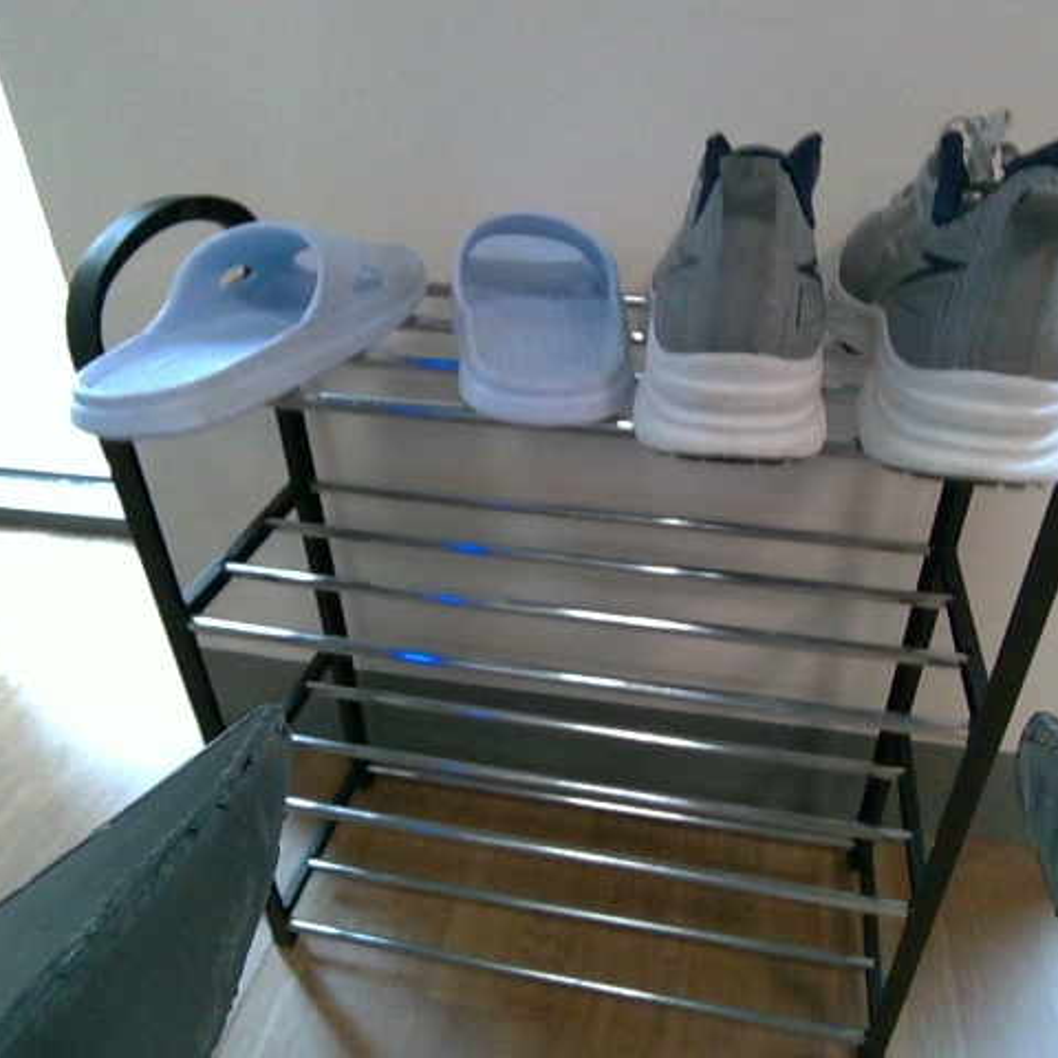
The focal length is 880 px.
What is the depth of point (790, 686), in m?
0.696
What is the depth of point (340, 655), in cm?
73.2
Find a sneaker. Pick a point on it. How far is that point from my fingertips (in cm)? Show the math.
Where the fingertips would meet: pixel (651, 736), depth: about 10.0 cm
Sneaker: pixel (730, 380), depth: about 32.6 cm
Forward = object depth - fingertip depth = 32.6 - 10.0 = 22.6 cm
Right of the fingertips: about 4.7 cm
Down from the fingertips: about -8.2 cm
Total distance = sqrt(forward^2 + right^2 + down^2) = sqrt(22.6^2 + 4.7^2 + (-8.2)^2) = 24.5 cm
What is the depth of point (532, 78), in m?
0.461
